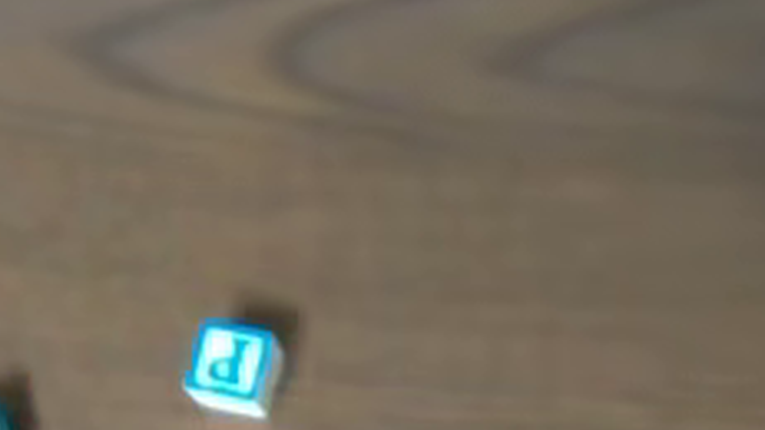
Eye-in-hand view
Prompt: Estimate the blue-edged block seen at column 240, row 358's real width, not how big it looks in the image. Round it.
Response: approx. 3 cm

